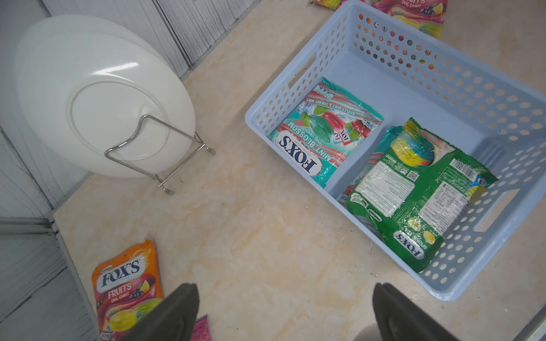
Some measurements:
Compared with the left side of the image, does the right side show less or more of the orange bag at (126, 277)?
Less.
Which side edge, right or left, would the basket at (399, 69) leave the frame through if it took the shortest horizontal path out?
Right.
